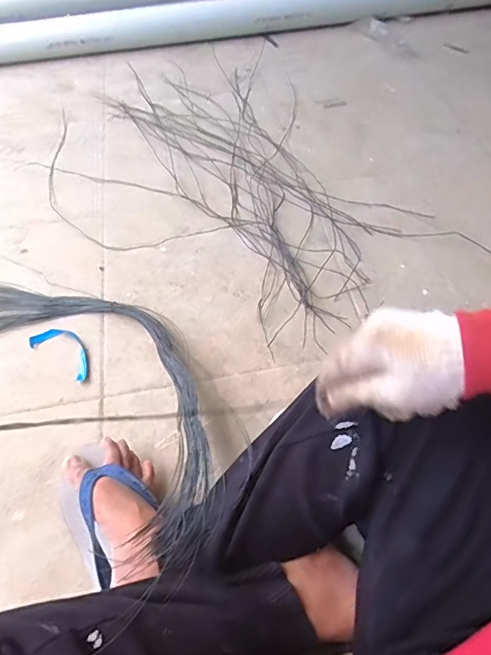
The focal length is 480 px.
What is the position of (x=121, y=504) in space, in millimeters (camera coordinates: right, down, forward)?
(-130, 187, 512)

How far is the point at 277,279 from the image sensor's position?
775 mm

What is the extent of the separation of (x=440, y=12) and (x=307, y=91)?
0.475 m

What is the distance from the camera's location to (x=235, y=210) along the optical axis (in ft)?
2.875

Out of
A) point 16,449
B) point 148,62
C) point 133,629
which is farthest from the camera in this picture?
point 148,62

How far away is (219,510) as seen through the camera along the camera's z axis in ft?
1.539

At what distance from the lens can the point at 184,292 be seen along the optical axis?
78.1 cm

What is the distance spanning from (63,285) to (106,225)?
0.145 metres

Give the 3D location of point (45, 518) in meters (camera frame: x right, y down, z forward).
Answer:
(-0.244, 0.233, 0.593)

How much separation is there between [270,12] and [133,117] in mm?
490

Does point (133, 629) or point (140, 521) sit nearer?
point (133, 629)

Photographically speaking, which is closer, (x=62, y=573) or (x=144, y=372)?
(x=62, y=573)

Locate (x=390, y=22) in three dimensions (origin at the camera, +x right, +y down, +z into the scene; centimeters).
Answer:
(36.3, -76.5, 118.6)

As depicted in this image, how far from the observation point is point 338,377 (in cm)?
36.1

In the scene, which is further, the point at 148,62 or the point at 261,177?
the point at 148,62

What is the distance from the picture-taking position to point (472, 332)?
12.31 inches

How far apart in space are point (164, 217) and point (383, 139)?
0.475 m

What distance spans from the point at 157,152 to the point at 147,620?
2.671 ft

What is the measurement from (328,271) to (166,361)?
0.293 metres

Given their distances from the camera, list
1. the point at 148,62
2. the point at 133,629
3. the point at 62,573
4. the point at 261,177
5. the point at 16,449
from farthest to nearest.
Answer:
1. the point at 148,62
2. the point at 261,177
3. the point at 16,449
4. the point at 62,573
5. the point at 133,629

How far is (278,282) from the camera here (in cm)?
77.2

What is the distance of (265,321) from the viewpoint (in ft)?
2.429

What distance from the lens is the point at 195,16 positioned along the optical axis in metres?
1.174
